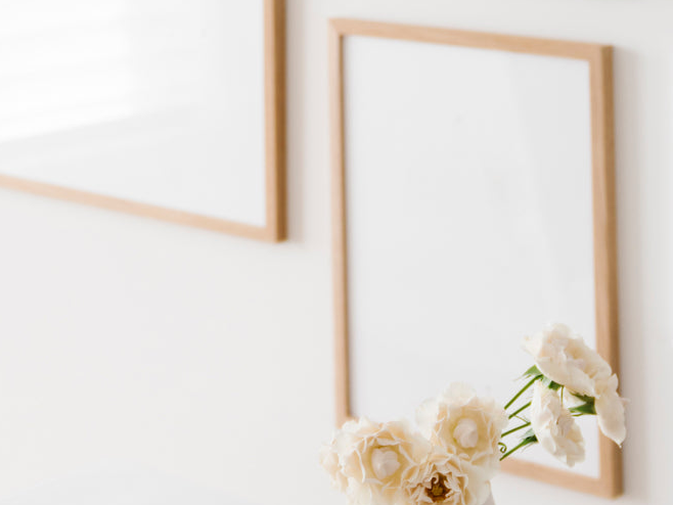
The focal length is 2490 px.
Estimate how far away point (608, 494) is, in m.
1.736
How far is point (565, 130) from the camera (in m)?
1.703
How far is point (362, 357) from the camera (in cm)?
188.3
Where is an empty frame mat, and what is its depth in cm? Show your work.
Position in the image: (469, 219)
Edge pixels: (456, 31), (506, 467)
Span in pixels = sqrt((506 - 456)**2 + (467 - 31)**2) = 439 px
Physical span ~ 31.5 cm
Depth = focal length * physical span / span in pixels = 2490 * 31.5 / 439 = 178.7 cm
